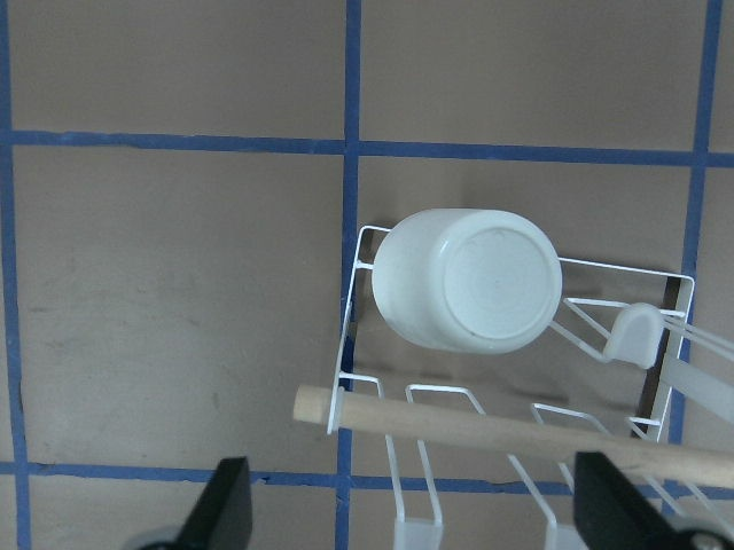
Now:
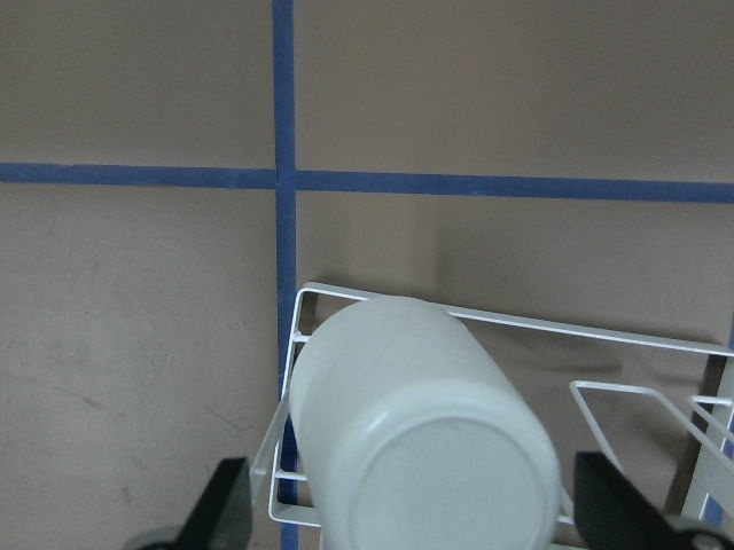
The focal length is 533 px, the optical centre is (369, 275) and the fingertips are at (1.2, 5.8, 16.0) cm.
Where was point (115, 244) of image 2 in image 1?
[219, 196]
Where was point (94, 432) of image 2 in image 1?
[194, 346]
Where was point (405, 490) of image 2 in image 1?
[474, 267]
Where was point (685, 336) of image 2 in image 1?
[648, 266]
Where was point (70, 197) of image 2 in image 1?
[188, 160]
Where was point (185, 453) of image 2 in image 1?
[265, 363]
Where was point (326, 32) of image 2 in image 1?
[384, 40]
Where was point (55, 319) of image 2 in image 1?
[168, 254]
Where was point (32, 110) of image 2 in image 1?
[164, 96]
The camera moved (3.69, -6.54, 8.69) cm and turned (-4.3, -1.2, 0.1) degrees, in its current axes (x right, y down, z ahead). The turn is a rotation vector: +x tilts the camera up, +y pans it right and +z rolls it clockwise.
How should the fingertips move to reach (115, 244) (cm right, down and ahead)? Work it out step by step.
Same point in image 1: (219, 196)
Lens distortion: small
Without the rotation = (219, 196) rotated by (4.3, 1.2, -0.1) degrees = (229, 155)
Parallax in x = 229 - 115 = 114 px
Pixels from centre = 229 - 369 = -140 px
Depth = (focal length * move right - pixels from centre * move ahead) / parallax = (533 * 3.69 - (-140) * 8.69) / 114 = (1966.77 - (-1216.6)) / 114 = 3183.37 / 114 = 27.9 cm
Right of the camera = (x - centre x) * depth / focal length = (115 - 369) * 27.9 / 533 = -13.3 cm
Down from the camera = (y - centre y) * depth / focal length = (244 - 275) * 27.9 / 533 = -1.6 cm
From the fingertips = (right, down, depth) - fingertips = (-13.3, -1.6, 27.9) - (1.2, 5.8, 16.0) = (-14.5, -7.4, 11.9) cm
Between the fingers? no
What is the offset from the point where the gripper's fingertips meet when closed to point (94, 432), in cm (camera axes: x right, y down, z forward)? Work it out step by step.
Same point in image 1: (194, 346)
Lens distortion: small
Without the rotation = (194, 346) rotated by (4.3, 1.2, -0.1) degrees = (208, 306)
Parallax in y = 306 - 432 = -126 px
Pixels from centre = 306 - 275 = 31 px
Depth = (focal length * move down - pixels from centre * move ahead) / parallax = (533 * (-6.54) - 31 * 8.69) / (-126) = (-3485.82 - 269.39) / (-126) = -3755.21 / (-126) = 29.8 cm
Right of the camera = (x - centre x) * depth / focal length = (94 - 369) * 29.8 / 533 = -15.4 cm
Down from the camera = (y - centre y) * depth / focal length = (432 - 275) * 29.8 / 533 = 8.8 cm
From the fingertips = (right, down, depth) - fingertips = (-15.4, 8.8, 29.8) - (1.2, 5.8, 16.0) = (-16.6, 3.0, 13.8) cm
Between the fingers? no
